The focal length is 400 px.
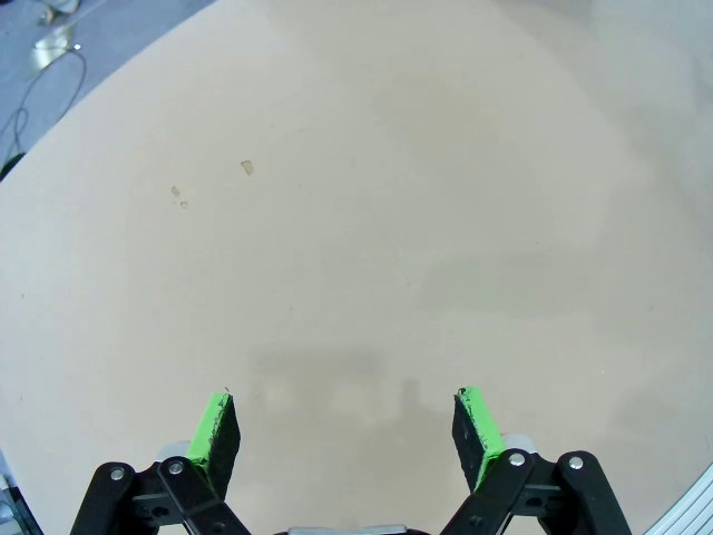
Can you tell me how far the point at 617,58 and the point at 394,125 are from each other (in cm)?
23.4

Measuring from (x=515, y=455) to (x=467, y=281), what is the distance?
0.175 m

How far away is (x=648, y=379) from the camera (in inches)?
9.20

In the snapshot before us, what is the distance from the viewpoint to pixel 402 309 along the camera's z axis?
0.261m

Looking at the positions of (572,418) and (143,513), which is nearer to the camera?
(143,513)

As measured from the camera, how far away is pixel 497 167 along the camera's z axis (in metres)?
0.270

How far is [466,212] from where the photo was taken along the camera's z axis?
0.267m

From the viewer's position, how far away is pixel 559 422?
0.237 metres

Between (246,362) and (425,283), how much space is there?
0.131 metres

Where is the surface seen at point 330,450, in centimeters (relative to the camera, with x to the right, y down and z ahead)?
(-1.2, 11.6, 25.2)

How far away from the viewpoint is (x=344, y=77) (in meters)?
0.294

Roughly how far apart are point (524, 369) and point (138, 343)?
27.7 centimetres

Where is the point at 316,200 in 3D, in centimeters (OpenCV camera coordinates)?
(-2.2, -5.3, 28.0)

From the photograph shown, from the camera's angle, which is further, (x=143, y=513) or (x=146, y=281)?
(x=146, y=281)

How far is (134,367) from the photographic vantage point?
0.274m

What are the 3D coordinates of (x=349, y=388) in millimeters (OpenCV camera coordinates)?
(1, 73, 257)

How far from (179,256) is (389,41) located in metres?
0.241

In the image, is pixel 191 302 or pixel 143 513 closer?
pixel 143 513

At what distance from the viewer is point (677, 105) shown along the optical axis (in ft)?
0.868

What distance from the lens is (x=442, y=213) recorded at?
26.8 cm

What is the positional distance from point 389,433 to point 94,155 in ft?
1.127
